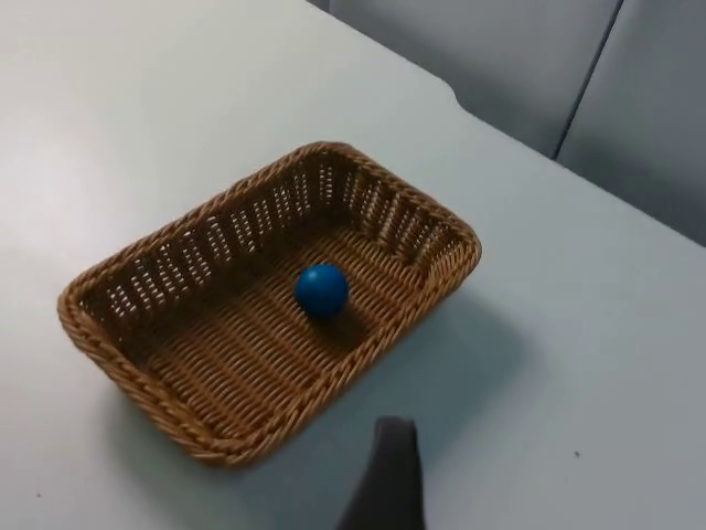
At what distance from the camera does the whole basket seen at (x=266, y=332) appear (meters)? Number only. 0.545
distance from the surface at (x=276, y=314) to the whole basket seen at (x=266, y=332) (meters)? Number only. 0.021
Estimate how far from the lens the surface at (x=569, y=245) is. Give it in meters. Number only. 0.667
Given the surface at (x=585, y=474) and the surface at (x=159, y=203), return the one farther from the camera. surface at (x=159, y=203)
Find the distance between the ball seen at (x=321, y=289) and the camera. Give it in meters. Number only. 0.521
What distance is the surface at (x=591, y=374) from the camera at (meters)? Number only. 0.566
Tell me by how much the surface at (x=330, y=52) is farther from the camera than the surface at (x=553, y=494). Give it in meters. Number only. 0.356
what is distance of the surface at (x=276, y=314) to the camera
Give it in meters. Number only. 0.558
